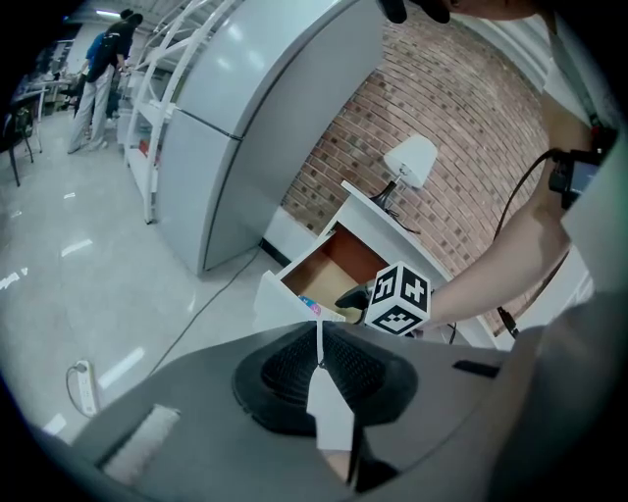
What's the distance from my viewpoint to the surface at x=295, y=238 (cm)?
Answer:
The depth is 105.1 cm.
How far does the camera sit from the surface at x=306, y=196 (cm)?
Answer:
Roughly 95.7 cm.
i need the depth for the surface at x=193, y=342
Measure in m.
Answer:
Roughly 0.460 m from the viewpoint.
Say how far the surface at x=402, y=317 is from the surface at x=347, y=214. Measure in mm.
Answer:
Estimated: 271 mm.
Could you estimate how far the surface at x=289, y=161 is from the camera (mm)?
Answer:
Around 695 mm.
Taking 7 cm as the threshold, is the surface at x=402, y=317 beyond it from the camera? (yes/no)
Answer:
yes
